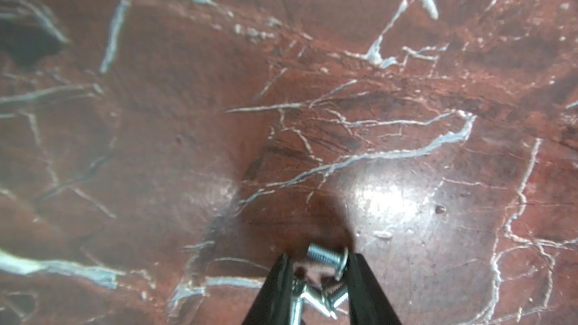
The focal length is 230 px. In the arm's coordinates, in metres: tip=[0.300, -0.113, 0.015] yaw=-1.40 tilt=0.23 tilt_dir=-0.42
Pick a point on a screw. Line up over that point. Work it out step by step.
Screw: pixel (321, 254)
Spot straight below the gripper: (319, 261)
Gap right in the image ≈ 0.001 m
Gap up in the image ≈ 0.004 m
Image right, in the arm's axes = (cos(yaw), sin(yaw)) = (cos(-1.40), sin(-1.40)) = (0.170, -0.985)
Image up, in the arm's axes = (-sin(yaw), cos(yaw)) = (0.985, 0.170)
Move = gap right × image right + gap up × image up = 0.001 × (0.170, -0.985) + 0.004 × (0.985, 0.170) = (0.004, 0.000) m
Target = tip + move = (0.300, -0.113) + (0.004, 0.000) = (0.304, -0.113) m
Distance to move = √(0.004² + 0.000²) = 0.004 m
Lined up already (within 0.02 m)? 0.004 < 0.02, so yes
